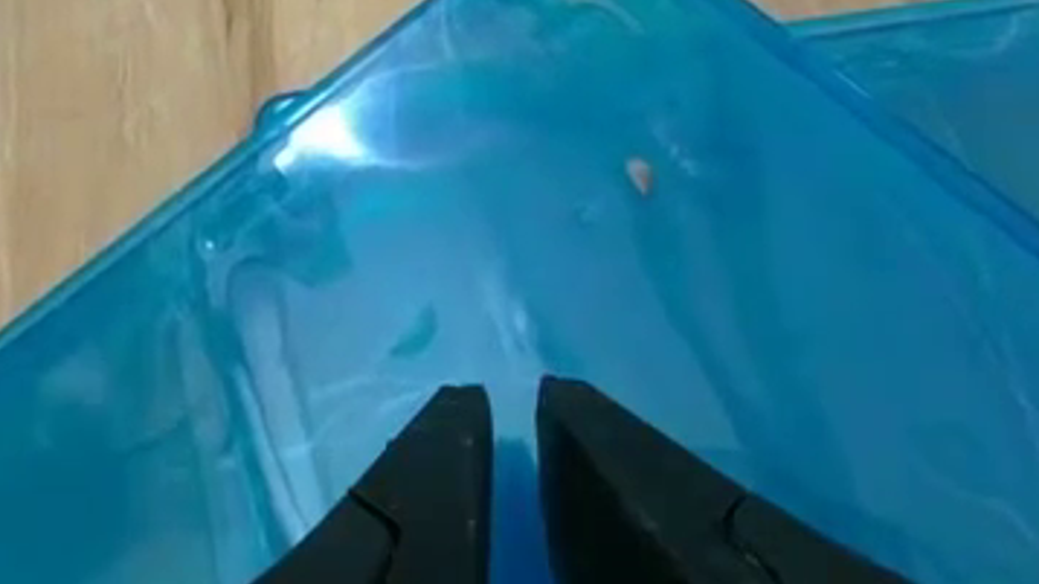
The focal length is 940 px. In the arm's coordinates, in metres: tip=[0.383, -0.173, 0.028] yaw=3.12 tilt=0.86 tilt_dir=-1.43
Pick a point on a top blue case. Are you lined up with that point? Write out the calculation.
Top blue case: pixel (439, 260)
Where the gripper would land if it went straight down: (529, 478)
Error right in the image ≈ -0.010 m
Error up in the image ≈ 0.026 m
Image right, in the arm's axes = (cos(yaw), sin(yaw)) = (cos(3.12), sin(3.12)) = (-1.000, 0.022)
Image up, in the arm's axes = (-sin(yaw), cos(yaw)) = (-0.022, -1.000)
Move = error right * image right + error up * image up = -0.010 * (-1.000, 0.022) + 0.026 * (-0.022, -1.000) = (0.009, -0.026) m
New position = tip + move = (0.383, -0.173) + (0.009, -0.026) = (0.392, -0.199) m
Distance to move = sqrt(0.009^2 + (-0.026)^2) = 0.028 m
Lined up (within 0.02 m)? 0.028 >= 0.02, so no
